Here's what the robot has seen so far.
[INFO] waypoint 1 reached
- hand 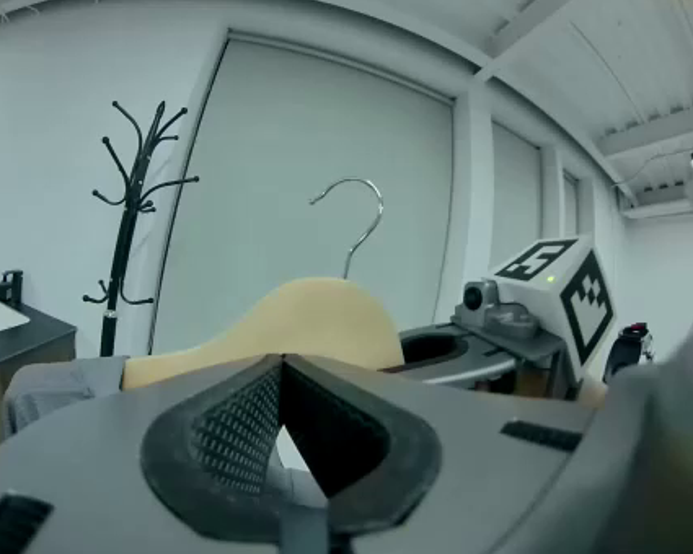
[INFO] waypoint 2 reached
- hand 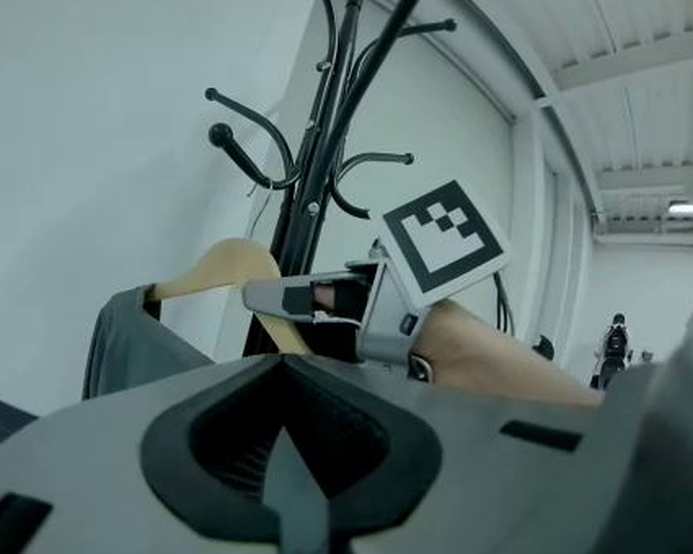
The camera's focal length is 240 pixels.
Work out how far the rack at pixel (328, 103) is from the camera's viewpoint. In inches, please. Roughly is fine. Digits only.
10
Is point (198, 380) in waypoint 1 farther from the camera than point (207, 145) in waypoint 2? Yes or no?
no
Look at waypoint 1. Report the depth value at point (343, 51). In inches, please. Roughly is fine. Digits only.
45
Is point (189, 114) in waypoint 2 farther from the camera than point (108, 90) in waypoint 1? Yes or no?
no
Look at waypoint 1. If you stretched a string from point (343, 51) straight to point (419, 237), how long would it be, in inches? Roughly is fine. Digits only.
48
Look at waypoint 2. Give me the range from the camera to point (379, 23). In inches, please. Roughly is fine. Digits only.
31
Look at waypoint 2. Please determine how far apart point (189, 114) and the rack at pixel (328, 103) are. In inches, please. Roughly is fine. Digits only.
14
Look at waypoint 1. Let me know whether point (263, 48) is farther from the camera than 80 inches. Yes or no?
no
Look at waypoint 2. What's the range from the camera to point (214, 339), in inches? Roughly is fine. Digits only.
19
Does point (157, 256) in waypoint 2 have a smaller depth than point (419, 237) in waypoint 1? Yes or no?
yes
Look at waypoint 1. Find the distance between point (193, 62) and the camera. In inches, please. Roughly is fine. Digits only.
30
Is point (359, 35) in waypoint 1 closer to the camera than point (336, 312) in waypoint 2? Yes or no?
no
